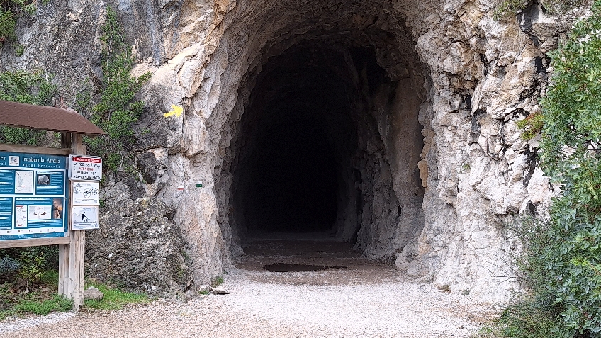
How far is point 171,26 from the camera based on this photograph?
11309 millimetres

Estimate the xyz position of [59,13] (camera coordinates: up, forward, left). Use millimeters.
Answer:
(2989, 11794, 4656)

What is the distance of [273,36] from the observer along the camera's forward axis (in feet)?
47.7

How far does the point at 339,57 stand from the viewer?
17716 mm

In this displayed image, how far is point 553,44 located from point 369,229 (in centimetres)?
1045

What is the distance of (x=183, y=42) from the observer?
37.2 feet

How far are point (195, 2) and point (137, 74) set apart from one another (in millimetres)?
1719

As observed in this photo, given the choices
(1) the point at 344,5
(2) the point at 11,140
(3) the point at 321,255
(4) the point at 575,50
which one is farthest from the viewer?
(3) the point at 321,255

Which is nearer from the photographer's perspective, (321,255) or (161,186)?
(161,186)

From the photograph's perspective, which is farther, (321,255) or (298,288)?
(321,255)

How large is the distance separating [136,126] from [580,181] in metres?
8.58

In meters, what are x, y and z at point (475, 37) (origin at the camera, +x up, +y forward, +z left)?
(2.42, 10.82, -3.24)

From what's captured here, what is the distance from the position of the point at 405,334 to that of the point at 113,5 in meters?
8.24

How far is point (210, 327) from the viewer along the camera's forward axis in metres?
7.74

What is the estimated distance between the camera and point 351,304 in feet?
30.9

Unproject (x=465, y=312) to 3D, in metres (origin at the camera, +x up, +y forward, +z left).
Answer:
(-2.17, 8.66, -2.49)

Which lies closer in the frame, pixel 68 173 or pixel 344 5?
pixel 68 173

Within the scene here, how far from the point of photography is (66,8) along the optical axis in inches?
465

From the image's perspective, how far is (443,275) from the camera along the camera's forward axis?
11.4 meters

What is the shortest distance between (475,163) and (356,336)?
500cm

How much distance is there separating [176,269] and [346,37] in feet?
28.8

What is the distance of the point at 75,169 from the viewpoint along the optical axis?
27.5 feet

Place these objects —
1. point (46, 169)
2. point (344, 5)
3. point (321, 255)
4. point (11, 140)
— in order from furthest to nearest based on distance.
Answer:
point (321, 255), point (344, 5), point (11, 140), point (46, 169)
